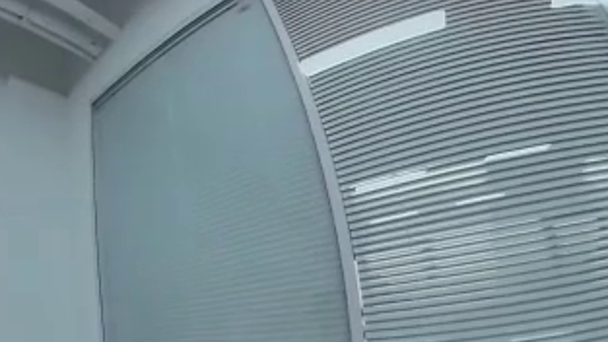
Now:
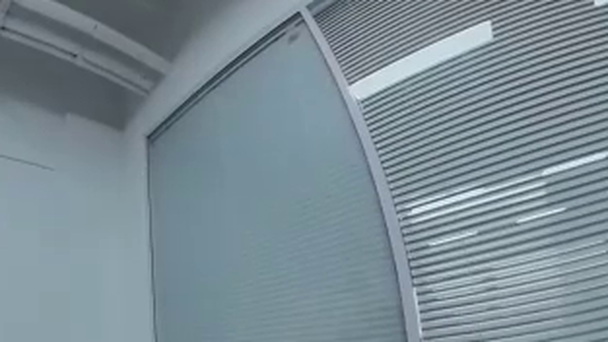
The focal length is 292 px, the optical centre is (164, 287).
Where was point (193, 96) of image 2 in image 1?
[142, 64]
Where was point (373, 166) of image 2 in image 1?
[318, 138]
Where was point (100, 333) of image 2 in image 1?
[43, 307]
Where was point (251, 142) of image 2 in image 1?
[198, 112]
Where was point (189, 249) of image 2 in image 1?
[133, 220]
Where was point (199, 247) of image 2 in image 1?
[143, 217]
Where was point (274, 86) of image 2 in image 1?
[225, 57]
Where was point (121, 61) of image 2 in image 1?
[70, 26]
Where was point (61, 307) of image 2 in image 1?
[1, 282]
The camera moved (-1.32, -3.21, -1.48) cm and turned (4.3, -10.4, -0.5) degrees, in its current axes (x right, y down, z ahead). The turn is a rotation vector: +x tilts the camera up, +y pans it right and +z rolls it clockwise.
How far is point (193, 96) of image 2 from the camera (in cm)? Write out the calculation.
Match in image 1: (142, 64)
Lens distortion: too large to triangulate
Estimated depth ≈ 139.7 cm
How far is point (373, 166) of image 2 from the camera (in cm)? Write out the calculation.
Match in image 1: (318, 138)
Lens distortion: too large to triangulate
Estimated depth ≈ 72.4 cm
